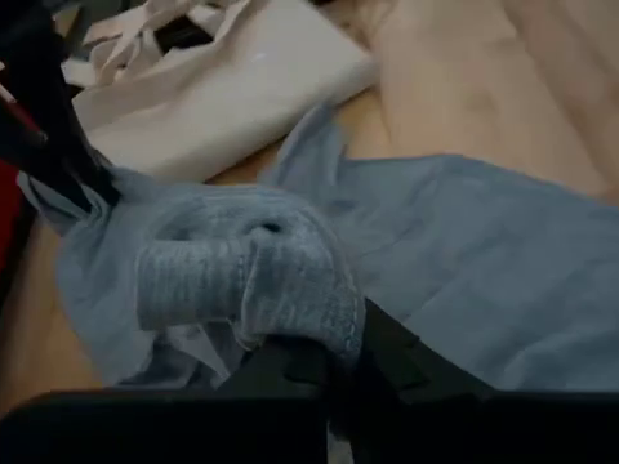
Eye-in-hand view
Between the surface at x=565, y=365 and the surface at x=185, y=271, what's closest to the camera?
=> surface at x=185, y=271
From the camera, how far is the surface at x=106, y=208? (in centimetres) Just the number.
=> 20.4
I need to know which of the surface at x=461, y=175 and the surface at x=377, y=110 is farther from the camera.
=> surface at x=377, y=110
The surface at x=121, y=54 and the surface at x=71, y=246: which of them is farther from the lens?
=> surface at x=121, y=54
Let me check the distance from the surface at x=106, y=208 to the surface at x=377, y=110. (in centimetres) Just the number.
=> 27.3
